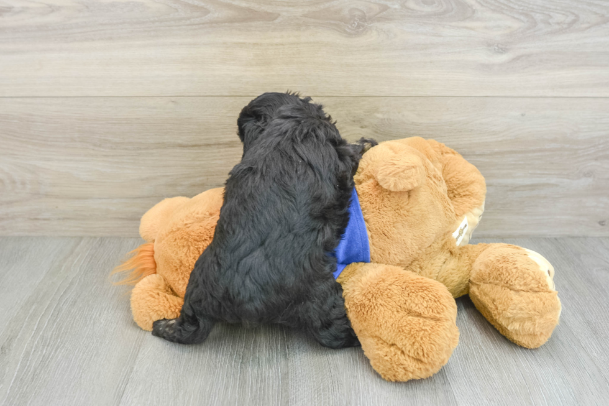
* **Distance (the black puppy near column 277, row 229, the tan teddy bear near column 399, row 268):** 17.0 centimeters
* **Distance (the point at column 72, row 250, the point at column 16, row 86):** 27.6 centimeters
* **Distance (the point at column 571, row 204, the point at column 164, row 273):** 67.0 centimeters
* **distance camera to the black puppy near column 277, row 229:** 66.1 centimeters
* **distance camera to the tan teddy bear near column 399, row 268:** 72.2 centimeters
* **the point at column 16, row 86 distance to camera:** 88.7 centimeters
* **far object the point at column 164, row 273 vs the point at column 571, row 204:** The point at column 571, row 204
